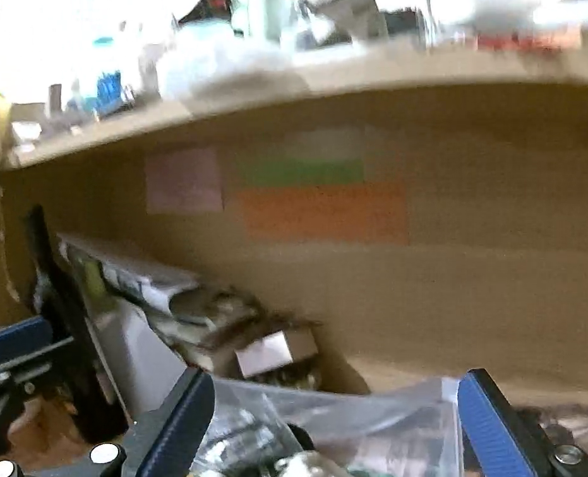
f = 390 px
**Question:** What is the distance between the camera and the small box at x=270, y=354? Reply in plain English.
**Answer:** The distance between the lens and the small box at x=270, y=354 is 426 mm.

